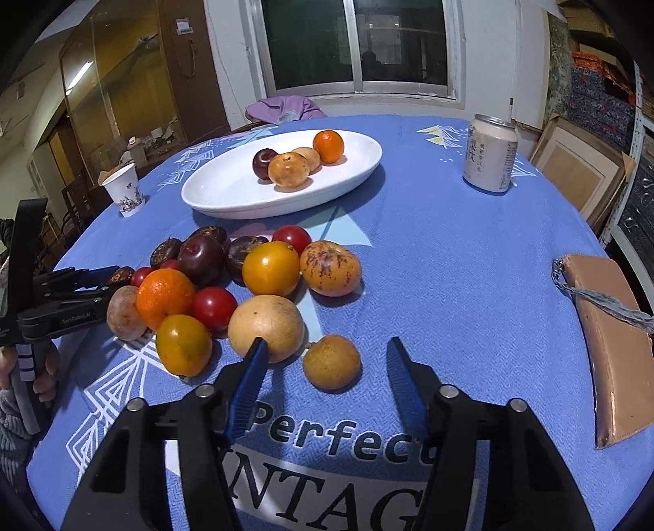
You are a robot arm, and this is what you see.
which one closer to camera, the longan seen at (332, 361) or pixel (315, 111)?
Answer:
The longan seen at (332, 361).
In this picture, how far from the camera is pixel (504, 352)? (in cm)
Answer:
Approx. 12.2 centimetres.
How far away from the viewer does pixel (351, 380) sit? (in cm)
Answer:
Approx. 12.0 centimetres.
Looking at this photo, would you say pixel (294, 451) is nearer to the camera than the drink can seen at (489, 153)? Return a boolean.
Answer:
True
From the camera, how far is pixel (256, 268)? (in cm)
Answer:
Approx. 15.0 centimetres.
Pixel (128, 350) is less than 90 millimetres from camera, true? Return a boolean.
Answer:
False
